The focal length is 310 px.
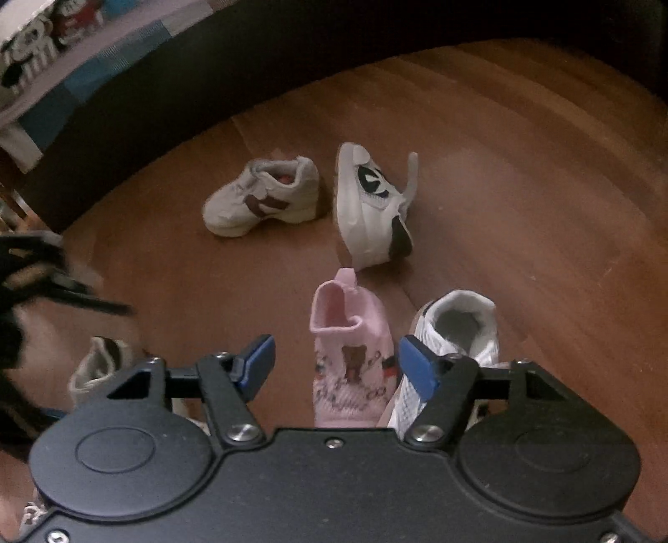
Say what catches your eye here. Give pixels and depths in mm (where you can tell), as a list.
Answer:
- beige sneaker [262, 200]: 336 mm
- white mesh sneaker [459, 334]
- pink bear-print shoe [355, 355]: 212 mm

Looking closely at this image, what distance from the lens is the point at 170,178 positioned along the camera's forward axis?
51.9cm

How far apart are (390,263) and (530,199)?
20.1 cm

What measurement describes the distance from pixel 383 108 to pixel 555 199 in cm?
33.2

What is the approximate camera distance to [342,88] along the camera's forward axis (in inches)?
22.76

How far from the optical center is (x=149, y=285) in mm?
370

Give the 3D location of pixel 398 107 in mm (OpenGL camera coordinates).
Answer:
(104, 292, -492)

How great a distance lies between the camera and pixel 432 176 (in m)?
0.376

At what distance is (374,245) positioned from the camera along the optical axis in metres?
0.274

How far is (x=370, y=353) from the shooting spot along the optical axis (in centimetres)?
21.4

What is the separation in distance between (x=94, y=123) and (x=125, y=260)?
1.117 ft

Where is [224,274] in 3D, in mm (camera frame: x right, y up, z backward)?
(-137, -3, -351)

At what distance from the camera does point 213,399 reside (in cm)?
7.0

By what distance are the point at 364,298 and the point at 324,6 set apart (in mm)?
649

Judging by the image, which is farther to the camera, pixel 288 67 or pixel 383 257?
pixel 288 67

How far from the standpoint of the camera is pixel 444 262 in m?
0.302

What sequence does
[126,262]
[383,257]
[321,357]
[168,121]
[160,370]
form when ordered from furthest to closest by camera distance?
[168,121]
[126,262]
[383,257]
[321,357]
[160,370]

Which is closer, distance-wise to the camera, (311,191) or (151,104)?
(311,191)
